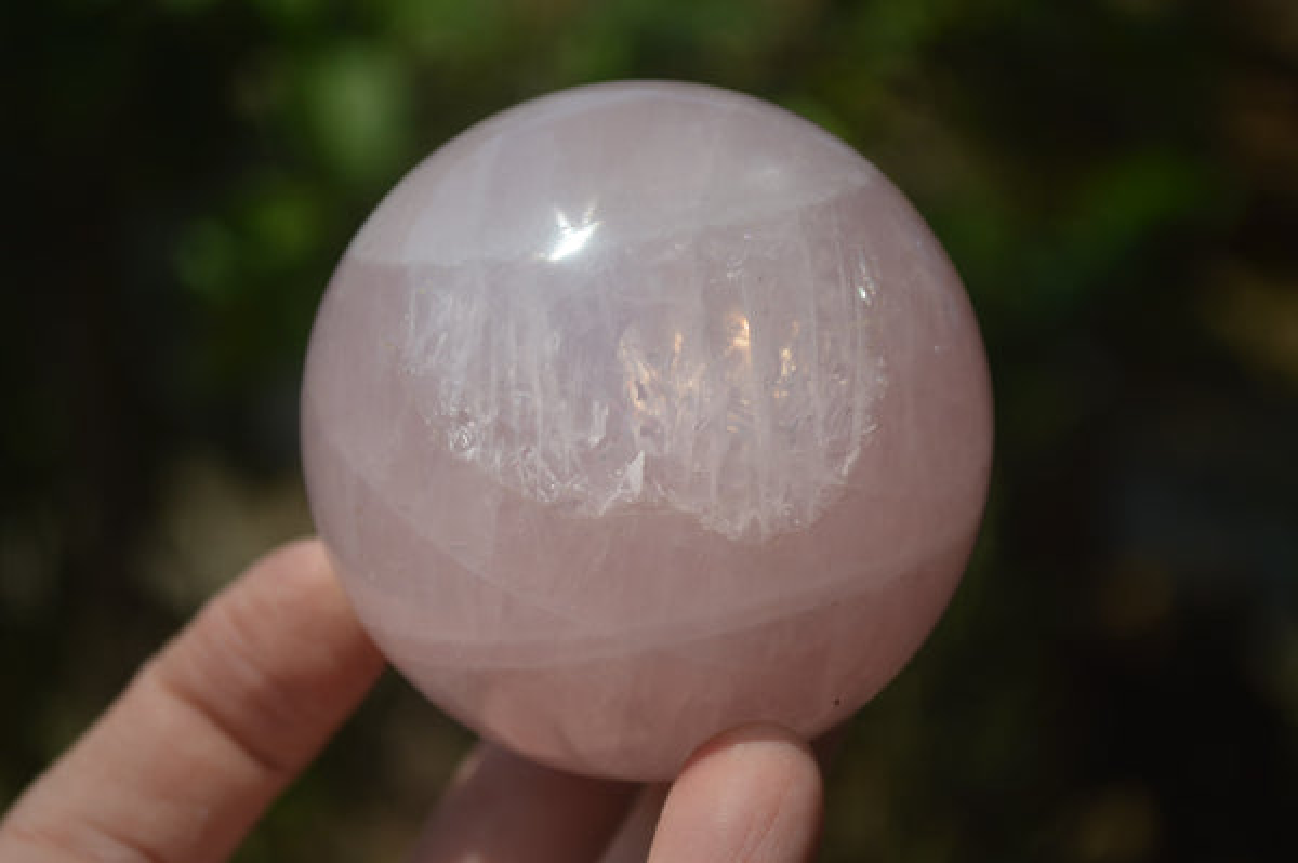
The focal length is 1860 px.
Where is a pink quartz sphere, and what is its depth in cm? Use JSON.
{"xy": [647, 427], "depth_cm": 17.6}
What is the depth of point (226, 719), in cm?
22.9
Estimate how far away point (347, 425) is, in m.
0.190
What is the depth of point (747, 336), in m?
0.178
